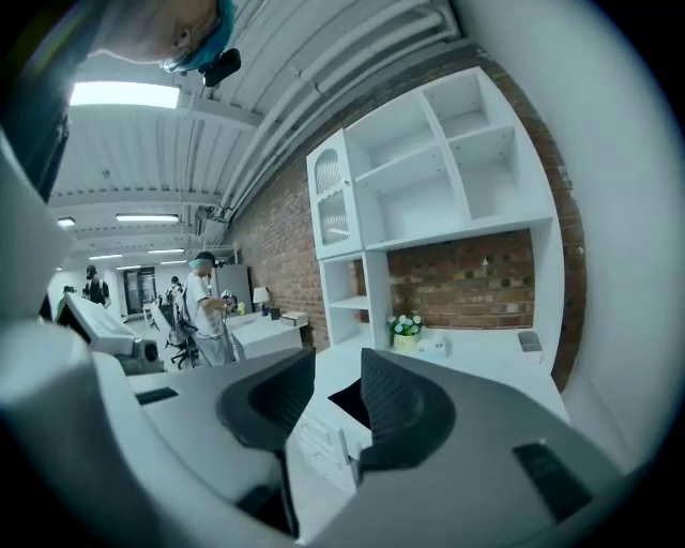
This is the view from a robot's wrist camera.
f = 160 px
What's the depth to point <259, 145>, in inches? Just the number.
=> 53.9
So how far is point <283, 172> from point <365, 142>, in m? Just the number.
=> 1.288
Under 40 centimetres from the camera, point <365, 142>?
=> No.
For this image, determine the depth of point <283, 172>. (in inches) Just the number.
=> 66.0
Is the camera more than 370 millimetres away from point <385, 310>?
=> Yes.
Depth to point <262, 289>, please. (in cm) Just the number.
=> 191.8
